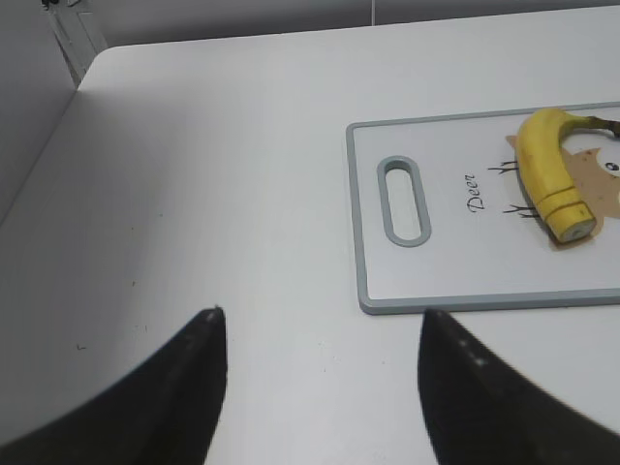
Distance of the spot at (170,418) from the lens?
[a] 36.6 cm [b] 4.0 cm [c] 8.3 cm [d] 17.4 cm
c
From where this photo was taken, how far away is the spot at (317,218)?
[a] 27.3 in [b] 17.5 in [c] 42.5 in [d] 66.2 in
b
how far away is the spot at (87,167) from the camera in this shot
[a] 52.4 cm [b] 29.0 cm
a
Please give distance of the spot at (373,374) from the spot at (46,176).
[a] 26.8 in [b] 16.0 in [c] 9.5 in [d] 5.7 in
b
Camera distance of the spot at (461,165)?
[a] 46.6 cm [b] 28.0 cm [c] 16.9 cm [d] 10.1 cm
a
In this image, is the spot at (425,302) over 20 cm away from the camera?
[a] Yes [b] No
a
